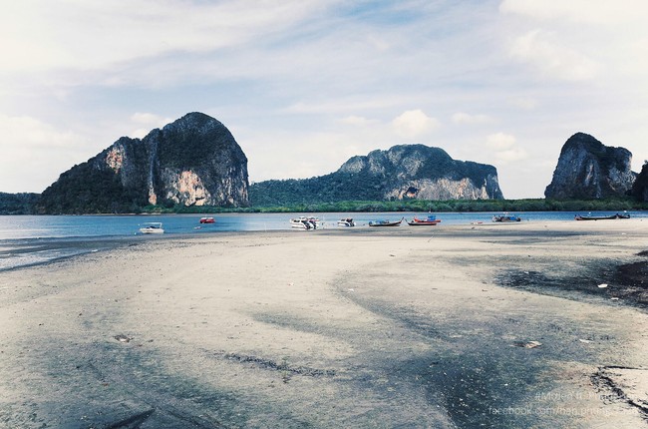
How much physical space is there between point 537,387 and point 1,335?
1162 centimetres

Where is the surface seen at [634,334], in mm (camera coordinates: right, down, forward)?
(6964, 2694, 10211)

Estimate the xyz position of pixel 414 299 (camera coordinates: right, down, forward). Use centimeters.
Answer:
(293, 277, 1479)

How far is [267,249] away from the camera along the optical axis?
1364 inches

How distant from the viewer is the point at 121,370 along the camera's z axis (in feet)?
27.0

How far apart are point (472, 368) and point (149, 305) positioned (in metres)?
10.2

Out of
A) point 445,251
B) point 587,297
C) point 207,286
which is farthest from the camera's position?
point 445,251

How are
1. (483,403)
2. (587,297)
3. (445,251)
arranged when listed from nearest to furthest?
(483,403) → (587,297) → (445,251)

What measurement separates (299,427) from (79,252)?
34139 millimetres

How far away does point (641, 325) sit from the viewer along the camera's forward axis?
11008 millimetres

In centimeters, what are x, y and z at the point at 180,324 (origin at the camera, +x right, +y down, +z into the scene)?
(-370, 285, 1177)

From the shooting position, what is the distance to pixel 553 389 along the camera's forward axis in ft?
23.3

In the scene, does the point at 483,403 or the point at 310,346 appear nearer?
the point at 483,403

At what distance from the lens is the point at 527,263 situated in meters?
24.1

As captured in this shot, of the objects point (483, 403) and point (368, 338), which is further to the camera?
point (368, 338)

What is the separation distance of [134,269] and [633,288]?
2198 cm

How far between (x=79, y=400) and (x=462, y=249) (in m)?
29.0

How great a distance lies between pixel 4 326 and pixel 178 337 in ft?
16.5

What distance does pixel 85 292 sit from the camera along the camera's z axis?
55.2ft

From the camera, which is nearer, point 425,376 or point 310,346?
point 425,376

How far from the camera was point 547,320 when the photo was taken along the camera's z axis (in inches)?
462

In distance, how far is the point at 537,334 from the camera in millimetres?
10414

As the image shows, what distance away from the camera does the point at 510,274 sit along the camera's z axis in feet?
66.4
